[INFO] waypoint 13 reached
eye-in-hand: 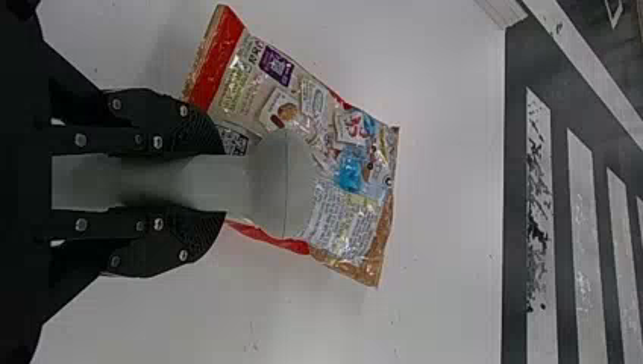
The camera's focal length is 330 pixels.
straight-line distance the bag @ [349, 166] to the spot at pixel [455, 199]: 0.23 m
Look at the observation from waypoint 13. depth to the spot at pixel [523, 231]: 2.12 m
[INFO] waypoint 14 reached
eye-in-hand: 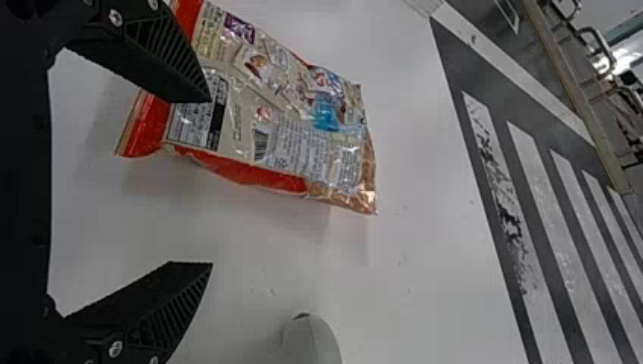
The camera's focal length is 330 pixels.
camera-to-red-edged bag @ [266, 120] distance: 0.27 m
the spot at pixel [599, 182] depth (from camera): 4.49 m
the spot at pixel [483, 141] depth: 2.59 m
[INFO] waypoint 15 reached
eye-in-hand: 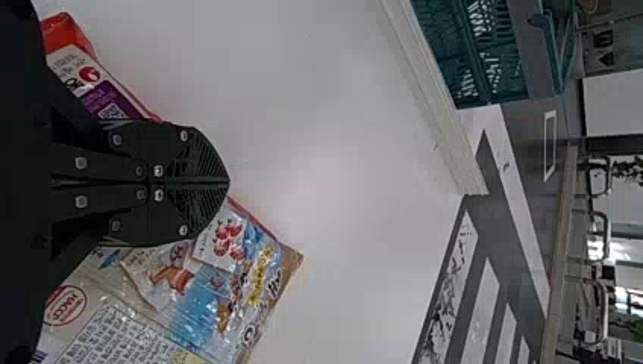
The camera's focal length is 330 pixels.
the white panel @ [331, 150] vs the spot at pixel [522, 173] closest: the white panel @ [331, 150]
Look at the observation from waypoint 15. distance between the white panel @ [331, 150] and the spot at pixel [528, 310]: 5.12 m
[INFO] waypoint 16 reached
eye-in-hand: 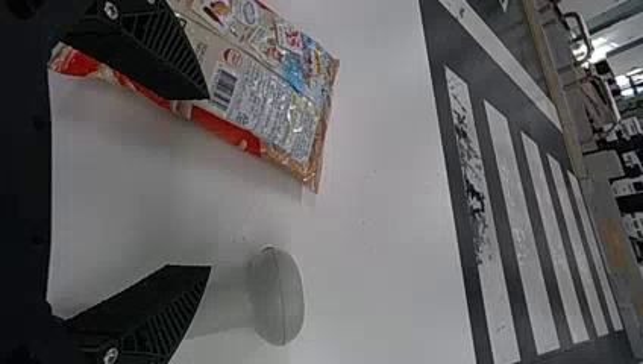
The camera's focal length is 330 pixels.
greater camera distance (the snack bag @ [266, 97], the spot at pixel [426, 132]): the spot at pixel [426, 132]
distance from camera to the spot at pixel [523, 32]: 5.67 m
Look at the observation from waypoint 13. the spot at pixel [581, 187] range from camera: 2.85 m
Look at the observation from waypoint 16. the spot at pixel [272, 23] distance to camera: 0.32 m
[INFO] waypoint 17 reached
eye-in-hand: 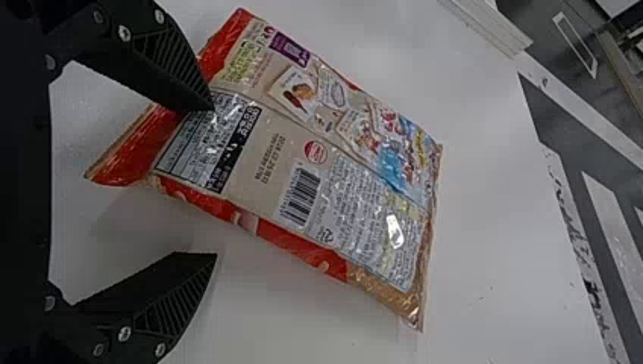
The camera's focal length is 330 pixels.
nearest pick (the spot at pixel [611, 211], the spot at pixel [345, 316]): the spot at pixel [345, 316]
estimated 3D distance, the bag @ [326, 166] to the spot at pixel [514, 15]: 4.70 m
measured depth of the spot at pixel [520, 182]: 0.44 m
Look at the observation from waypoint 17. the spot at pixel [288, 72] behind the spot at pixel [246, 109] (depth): 0.03 m
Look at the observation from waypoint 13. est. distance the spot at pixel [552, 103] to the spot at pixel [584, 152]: 0.68 m
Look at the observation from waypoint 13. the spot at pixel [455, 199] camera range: 0.46 m
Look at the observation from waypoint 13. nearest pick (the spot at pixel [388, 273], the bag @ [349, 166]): the bag @ [349, 166]
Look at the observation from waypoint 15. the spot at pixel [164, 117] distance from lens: 0.21 m
